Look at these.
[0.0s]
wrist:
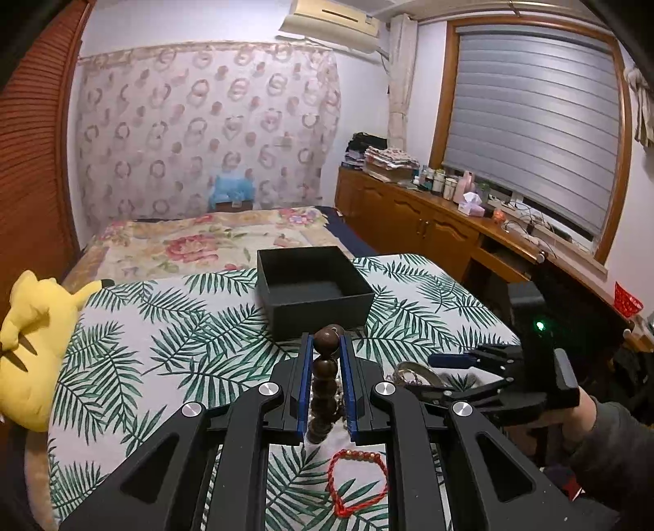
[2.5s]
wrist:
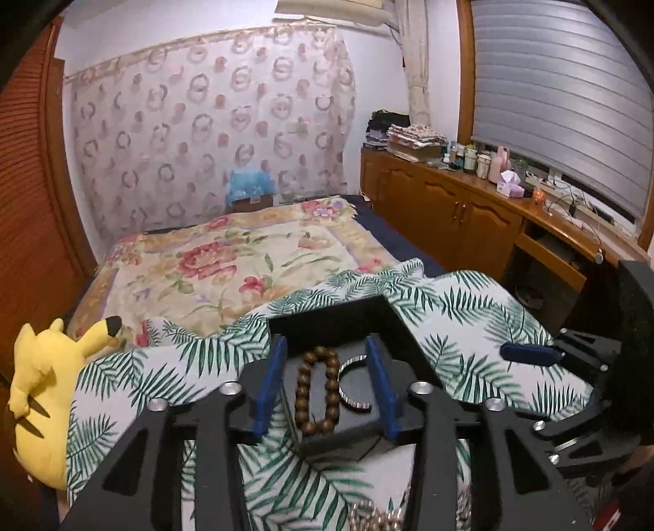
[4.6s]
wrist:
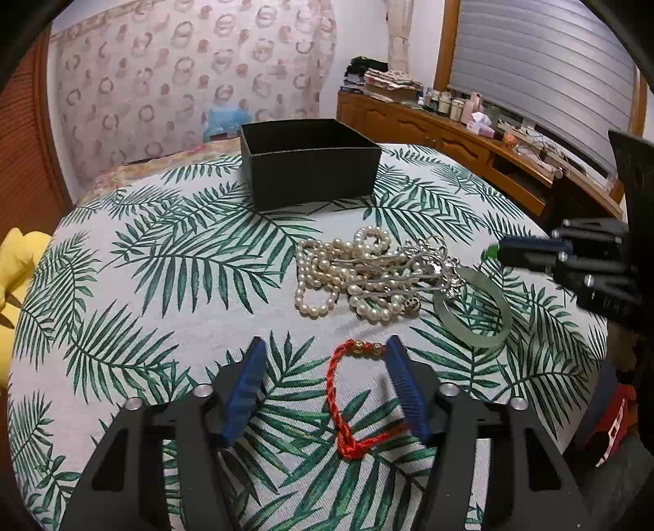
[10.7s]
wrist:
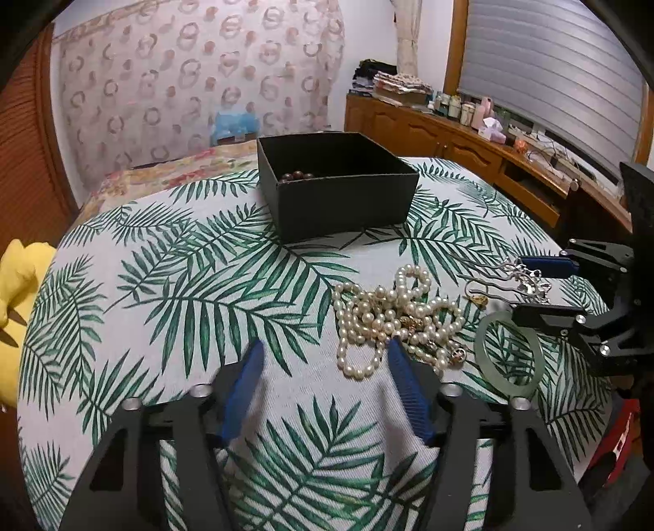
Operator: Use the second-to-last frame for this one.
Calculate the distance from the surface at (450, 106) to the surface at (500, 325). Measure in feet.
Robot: 5.9 ft.
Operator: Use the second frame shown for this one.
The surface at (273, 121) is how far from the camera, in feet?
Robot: 5.3 ft.
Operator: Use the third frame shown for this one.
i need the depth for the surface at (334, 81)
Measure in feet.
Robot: 5.6 ft.
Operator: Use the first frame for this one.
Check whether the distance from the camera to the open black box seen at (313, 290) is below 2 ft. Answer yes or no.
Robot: Yes.
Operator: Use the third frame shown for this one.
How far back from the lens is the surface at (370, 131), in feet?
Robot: 5.4 ft.
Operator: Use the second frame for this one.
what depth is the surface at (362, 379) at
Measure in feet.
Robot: 0.8 ft.
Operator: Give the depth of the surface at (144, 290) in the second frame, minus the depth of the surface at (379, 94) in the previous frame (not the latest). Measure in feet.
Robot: -2.2 ft.
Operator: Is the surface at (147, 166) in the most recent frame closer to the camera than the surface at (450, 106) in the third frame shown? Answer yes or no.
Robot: Yes.
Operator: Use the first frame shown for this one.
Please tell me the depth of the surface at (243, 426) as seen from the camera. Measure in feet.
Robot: 0.2 ft.
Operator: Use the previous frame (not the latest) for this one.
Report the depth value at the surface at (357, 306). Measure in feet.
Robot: 0.5 ft.
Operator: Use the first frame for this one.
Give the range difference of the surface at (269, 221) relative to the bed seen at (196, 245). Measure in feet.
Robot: 1.1 ft.
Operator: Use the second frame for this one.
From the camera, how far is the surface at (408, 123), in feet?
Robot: 5.5 ft.
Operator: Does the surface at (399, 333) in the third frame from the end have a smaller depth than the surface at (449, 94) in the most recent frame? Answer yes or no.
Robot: Yes.
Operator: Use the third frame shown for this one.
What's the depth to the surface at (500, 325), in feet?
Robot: 0.5 ft.
